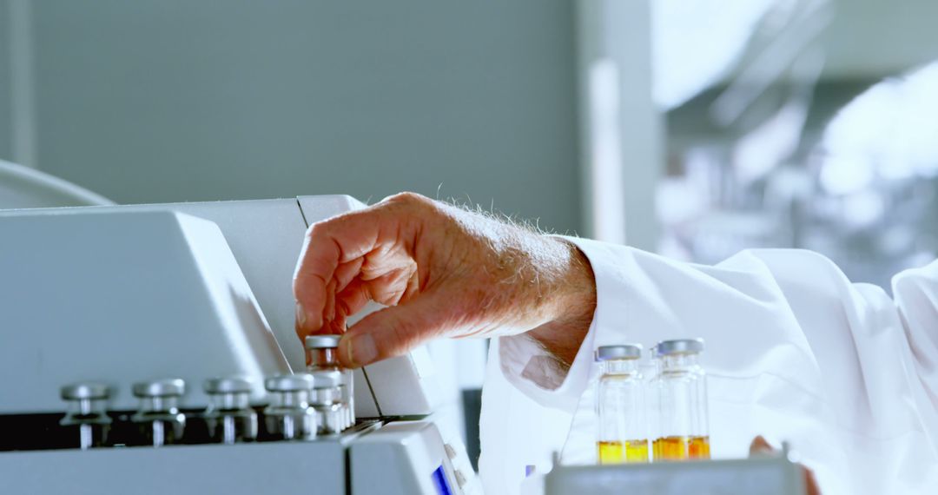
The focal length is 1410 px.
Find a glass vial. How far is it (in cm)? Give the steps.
Pixel: (681, 402)
Endpoints: (680, 339), (682, 459)
Span in pixels = sqrt((682 - 680)**2 + (459 - 339)**2) = 120 px
Physical span ~ 5.1 cm
Distance from the camera = focal length * physical span / span in pixels = 1410 * 5.1 / 120 = 59.9 cm
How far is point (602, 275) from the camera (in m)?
0.80
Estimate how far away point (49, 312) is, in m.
0.58
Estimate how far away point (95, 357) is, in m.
0.58
